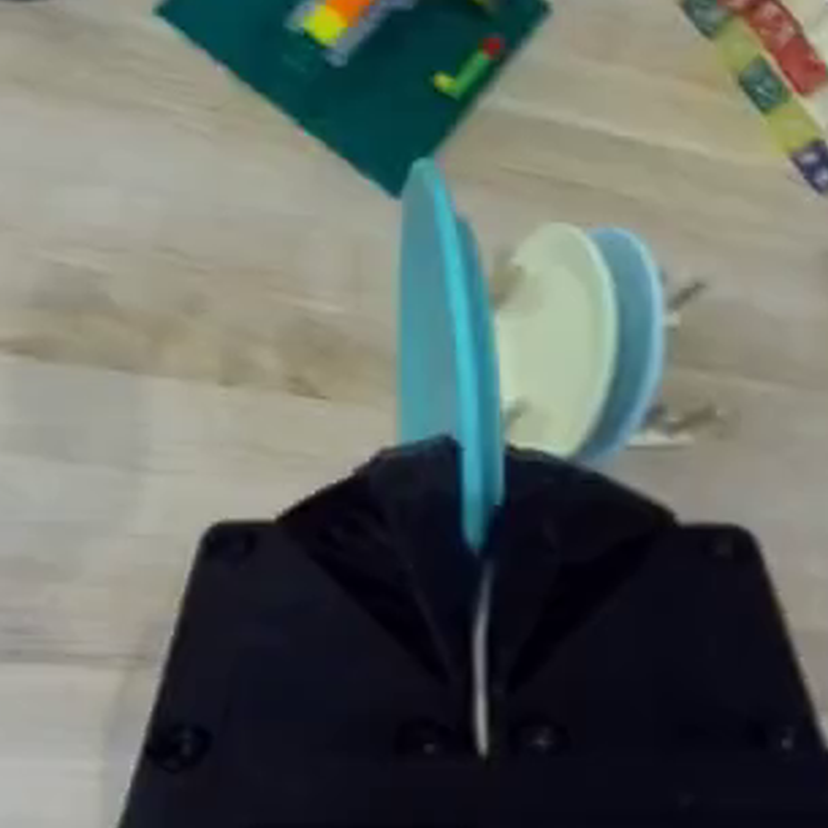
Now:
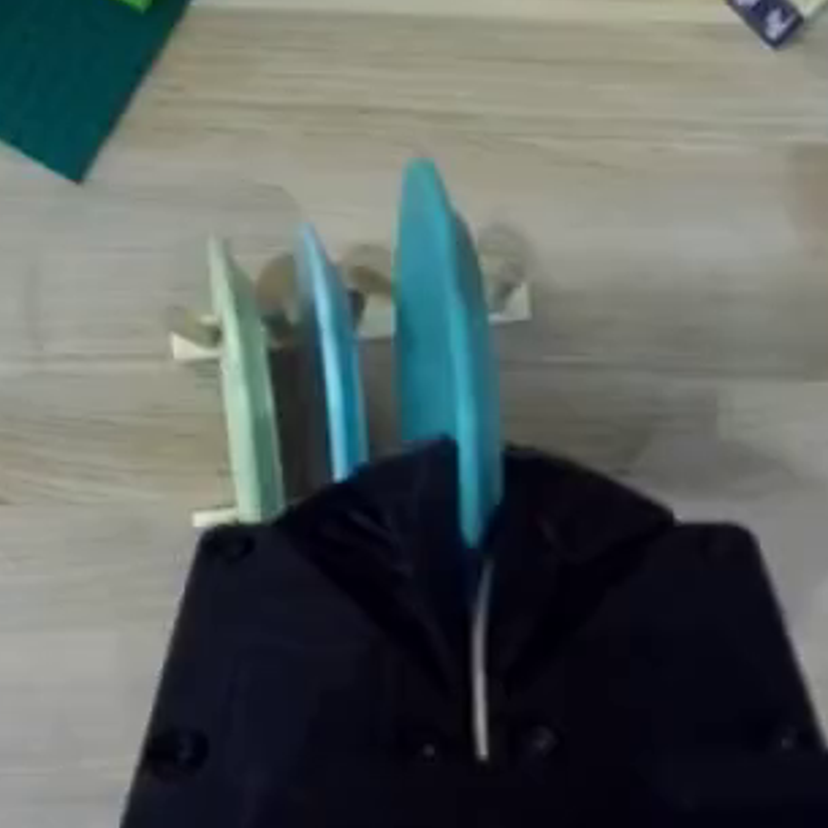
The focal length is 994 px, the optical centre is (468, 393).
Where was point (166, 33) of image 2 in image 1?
[460, 116]
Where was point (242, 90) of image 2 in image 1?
[504, 160]
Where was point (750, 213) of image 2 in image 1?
[800, 286]
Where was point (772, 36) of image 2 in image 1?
[820, 184]
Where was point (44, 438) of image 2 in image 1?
[361, 359]
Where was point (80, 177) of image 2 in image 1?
[395, 195]
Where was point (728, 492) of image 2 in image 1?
[784, 458]
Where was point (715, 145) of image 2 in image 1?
[781, 242]
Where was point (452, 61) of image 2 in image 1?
[630, 164]
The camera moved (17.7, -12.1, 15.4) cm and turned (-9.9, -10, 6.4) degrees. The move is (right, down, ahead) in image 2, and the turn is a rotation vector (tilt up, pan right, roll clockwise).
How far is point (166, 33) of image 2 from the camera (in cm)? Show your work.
Match in image 1: (460, 116)
Lens distortion: small
Corrected for the turn = (460, 116) rotated by (9.9, 10, -6.4) degrees = (597, -92)
Shift in x = 597 - 166 = 431 px
Pixels from centre = 597 - 468 = 129 px
Depth = (focal length · move right - pixels from centre · move ahead) / shift = (994 · 17.7 - 129 · 15.4) / 431 = (17593.8 - 1986.6) / 431 = 15607.2 / 431 = 36.2 cm
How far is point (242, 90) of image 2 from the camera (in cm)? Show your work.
Match in image 1: (504, 160)
Lens distortion: small
Corrected for the turn = (504, 160) rotated by (9.9, 10, -6.4) degrees = (649, -51)
Shift in x = 649 - 242 = 407 px
Pixels from centre = 649 - 468 = 181 px
Depth = (focal length · move right - pixels from centre · move ahead) / shift = (994 · 17.7 - 181 · 15.4) / 407 = (17593.8 - 2787.4) / 407 = 14806.4 / 407 = 36.4 cm
